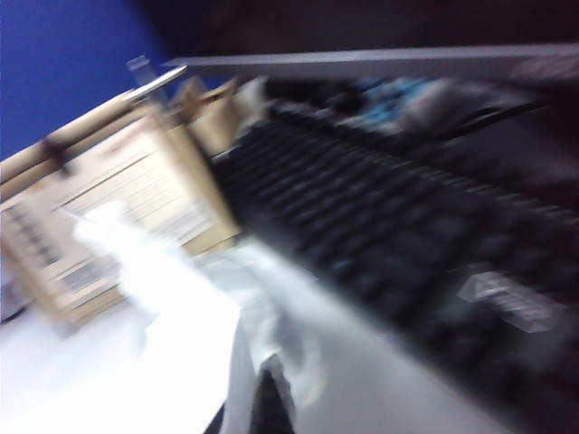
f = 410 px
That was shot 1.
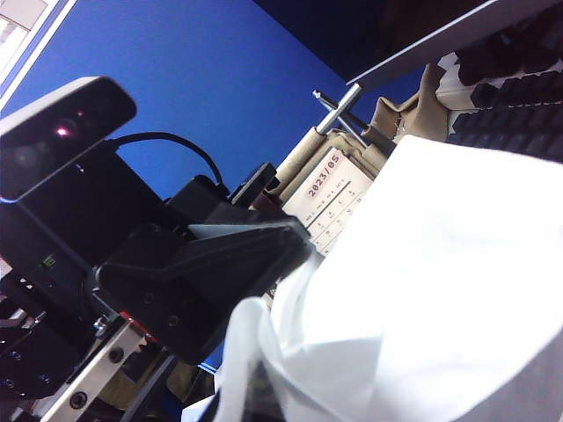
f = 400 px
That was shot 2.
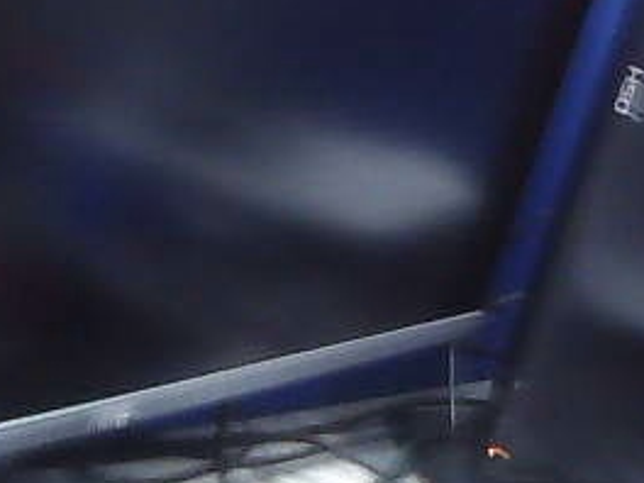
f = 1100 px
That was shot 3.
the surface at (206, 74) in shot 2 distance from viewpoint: 0.524 metres
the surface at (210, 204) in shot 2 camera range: 0.190 metres
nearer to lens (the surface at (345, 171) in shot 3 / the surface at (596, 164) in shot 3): the surface at (345, 171) in shot 3
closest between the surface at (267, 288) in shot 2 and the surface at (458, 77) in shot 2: the surface at (267, 288) in shot 2
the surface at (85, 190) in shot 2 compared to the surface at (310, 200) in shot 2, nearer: the surface at (85, 190) in shot 2
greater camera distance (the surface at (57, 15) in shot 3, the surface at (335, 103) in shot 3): the surface at (335, 103) in shot 3
